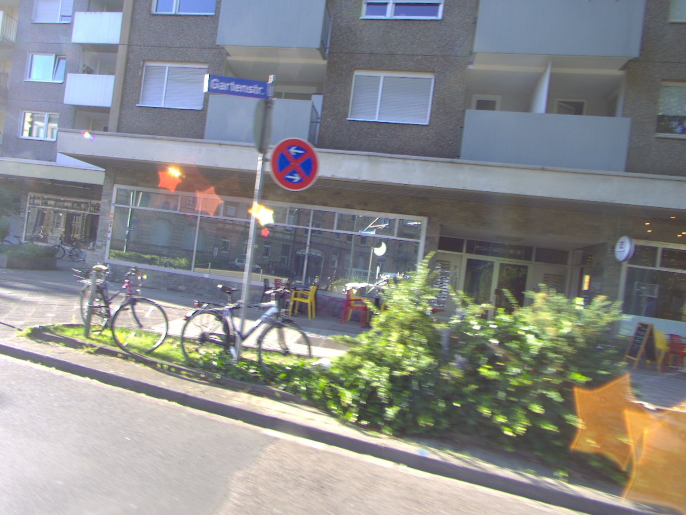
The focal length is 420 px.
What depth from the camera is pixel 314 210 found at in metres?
12.1

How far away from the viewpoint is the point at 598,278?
1102 centimetres

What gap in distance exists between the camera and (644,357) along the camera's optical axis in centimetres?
1054

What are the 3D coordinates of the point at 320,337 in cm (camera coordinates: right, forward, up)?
(-45, 828, -151)

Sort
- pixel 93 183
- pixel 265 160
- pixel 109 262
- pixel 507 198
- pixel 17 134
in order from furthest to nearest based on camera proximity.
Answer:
pixel 17 134 > pixel 93 183 > pixel 109 262 > pixel 507 198 > pixel 265 160

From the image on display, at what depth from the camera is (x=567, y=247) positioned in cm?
1265

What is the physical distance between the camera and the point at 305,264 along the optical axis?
472 inches

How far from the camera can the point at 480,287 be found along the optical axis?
19.9 meters

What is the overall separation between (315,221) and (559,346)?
29.0 ft

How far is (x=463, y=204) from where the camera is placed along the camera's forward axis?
11.4 meters

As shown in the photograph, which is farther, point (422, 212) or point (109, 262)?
point (109, 262)

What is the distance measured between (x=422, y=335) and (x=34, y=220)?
23.0m

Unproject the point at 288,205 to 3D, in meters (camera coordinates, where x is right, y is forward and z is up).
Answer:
(-1.56, 12.15, 1.42)

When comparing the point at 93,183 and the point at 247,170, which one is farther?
the point at 93,183

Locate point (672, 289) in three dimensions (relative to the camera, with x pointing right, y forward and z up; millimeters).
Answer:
(13110, 17384, -1221)

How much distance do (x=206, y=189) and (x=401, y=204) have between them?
5.82 metres

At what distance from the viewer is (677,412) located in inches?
219

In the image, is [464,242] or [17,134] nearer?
[464,242]

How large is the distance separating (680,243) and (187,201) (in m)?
13.2

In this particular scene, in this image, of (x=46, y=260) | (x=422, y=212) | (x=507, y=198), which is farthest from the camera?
(x=46, y=260)

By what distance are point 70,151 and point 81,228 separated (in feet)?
41.9

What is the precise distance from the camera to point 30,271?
1364cm

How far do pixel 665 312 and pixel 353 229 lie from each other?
13883mm
